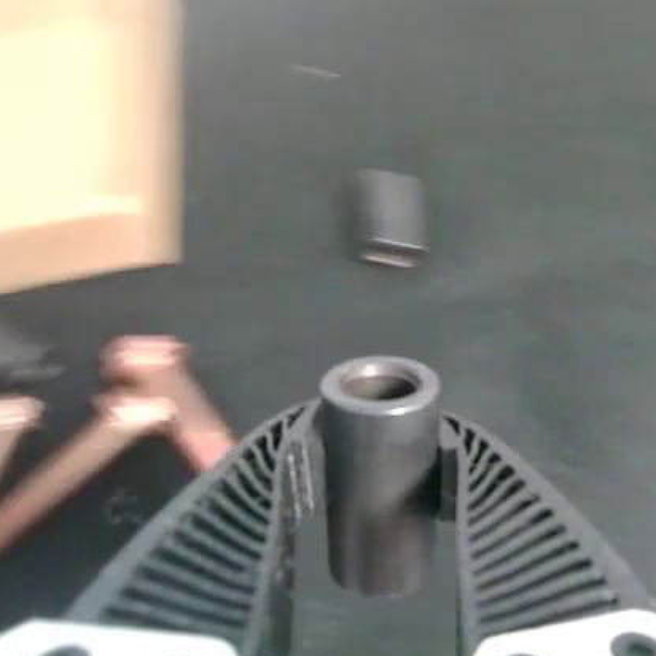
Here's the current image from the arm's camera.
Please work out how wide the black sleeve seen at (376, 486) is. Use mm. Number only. 18
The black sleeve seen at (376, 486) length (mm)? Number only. 42
